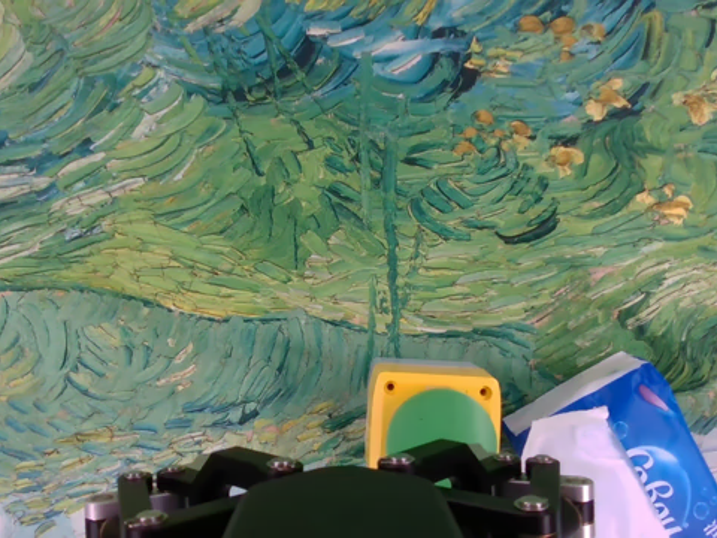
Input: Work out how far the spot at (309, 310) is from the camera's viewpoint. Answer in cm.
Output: 44.1
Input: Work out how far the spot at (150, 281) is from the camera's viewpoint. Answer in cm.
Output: 43.7
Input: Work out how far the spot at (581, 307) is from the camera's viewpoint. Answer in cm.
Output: 44.4
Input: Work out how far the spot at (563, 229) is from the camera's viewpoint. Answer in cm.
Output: 44.4
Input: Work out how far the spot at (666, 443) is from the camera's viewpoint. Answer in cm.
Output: 40.2
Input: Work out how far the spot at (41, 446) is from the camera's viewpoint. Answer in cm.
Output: 43.6
